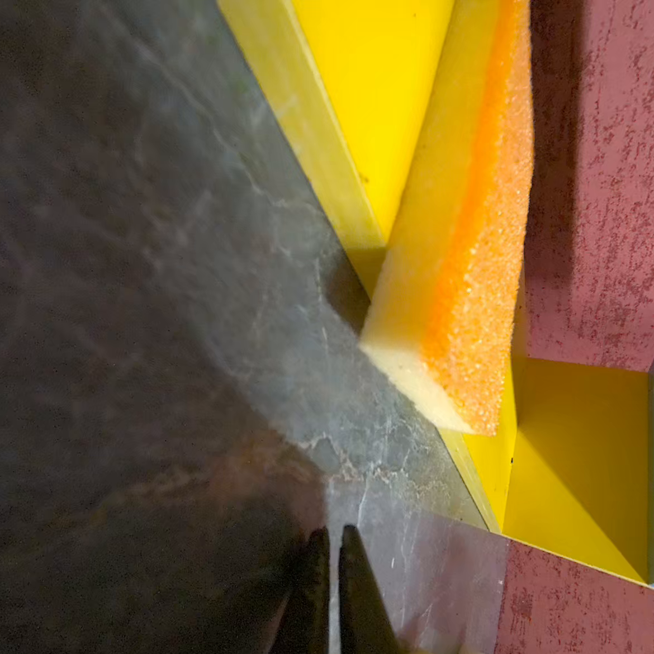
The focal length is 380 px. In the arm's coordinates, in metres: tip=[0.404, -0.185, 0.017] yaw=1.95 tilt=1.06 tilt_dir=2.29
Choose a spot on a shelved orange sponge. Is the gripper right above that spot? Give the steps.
Shelved orange sponge: at (441, 311)
Going straight down, the gripper lands at: (311, 542)
Gap right in the picture: about 0.005 m
Gap up in the picture: about 0.057 m
Picture right, in the arm's axes = (cos(yaw), sin(yaw)) = (cos(1.95), sin(1.95)) = (-0.370, 0.929)
Picture up, in the arm's axes = (-sin(yaw), cos(yaw)) = (-0.929, -0.370)
Move = gap right * picture right + gap up * picture up = 0.005 * (-0.370, 0.929) + 0.057 * (-0.929, -0.370) = (-0.055, -0.016) m
New position = tip + move = (0.404, -0.185) + (-0.055, -0.016) = (0.349, -0.201) m
Length of the move = sqrt((-0.055)^2 + (-0.016)^2) = 0.057 m
Lined up (within 0.02 m)? 0.057 >= 0.02, so no
